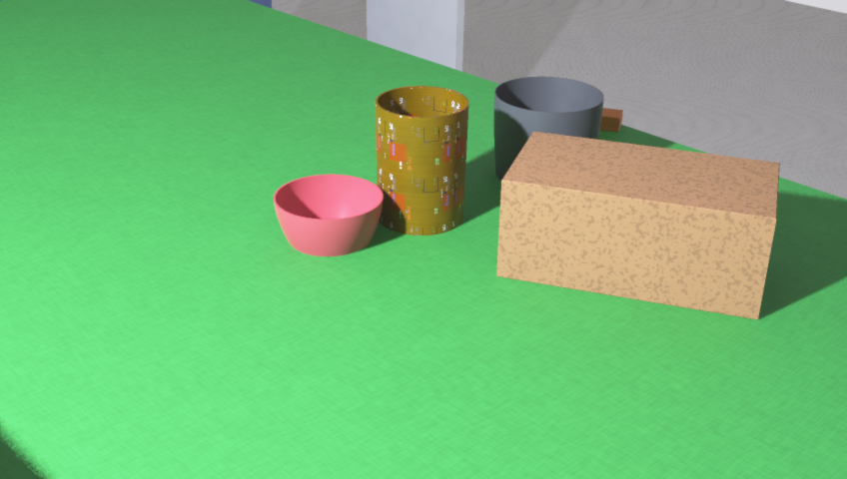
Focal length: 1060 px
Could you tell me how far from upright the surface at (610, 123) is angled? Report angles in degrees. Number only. 0
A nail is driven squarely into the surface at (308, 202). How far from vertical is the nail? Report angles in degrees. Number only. 73
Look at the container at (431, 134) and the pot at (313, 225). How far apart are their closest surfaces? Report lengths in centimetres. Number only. 0.5
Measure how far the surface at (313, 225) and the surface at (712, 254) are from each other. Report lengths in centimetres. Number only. 37.2
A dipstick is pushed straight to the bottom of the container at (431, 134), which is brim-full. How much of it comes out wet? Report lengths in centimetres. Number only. 12.7
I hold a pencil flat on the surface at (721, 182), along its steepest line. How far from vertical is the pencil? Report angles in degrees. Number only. 90
